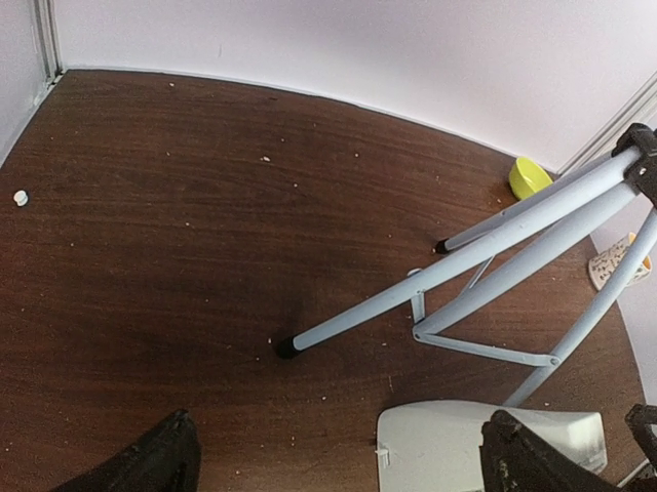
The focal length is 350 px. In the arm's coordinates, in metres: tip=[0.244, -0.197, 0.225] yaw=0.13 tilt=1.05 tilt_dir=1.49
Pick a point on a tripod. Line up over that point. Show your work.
Tripod: pixel (576, 205)
Spot straight below the gripper: (252, 447)
Error right in the image ≈ 0.120 m
Error up in the image ≈ 0.101 m
Image right, in the arm's axes = (cos(yaw), sin(yaw)) = (cos(0.13), sin(0.13)) = (0.992, 0.130)
Image up, in the arm's axes = (-sin(yaw), cos(yaw)) = (-0.130, 0.992)
Move = error right × image right + error up × image up = 0.120 × (0.992, 0.130) + 0.101 × (-0.130, 0.992) = (0.106, 0.116) m
Goal = tip + move = (0.244, -0.197) + (0.106, 0.116) = (0.350, -0.081) m
Distance to move = √(0.106² + 0.116²) = 0.157 m
Already lined up (within 0.02 m)? 0.157 ≥ 0.02, so no
